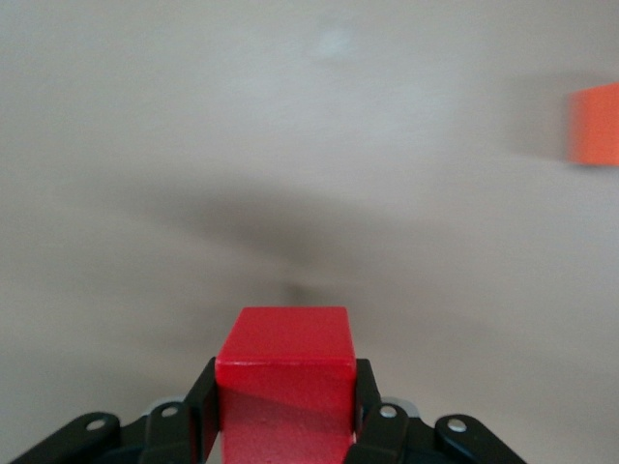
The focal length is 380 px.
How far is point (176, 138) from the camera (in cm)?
24.4
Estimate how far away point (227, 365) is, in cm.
13.4
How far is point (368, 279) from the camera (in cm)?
27.0
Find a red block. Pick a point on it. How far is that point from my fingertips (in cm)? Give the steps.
Where the fingertips would meet: at (289, 377), depth ≈ 16.4 cm
Red block: at (284, 364), depth ≈ 13.3 cm
Ahead = object depth − fingertip depth = 13.3 − 16.4 = -3.1 cm
Right of the fingertips ≈ 0.0 cm
Down from the fingertips ≈ -1.6 cm
Straight-line distance = √(ahead² + right² + down²) = √((-3.1)² + 0.0² + (-1.6)²) = 3.5 cm
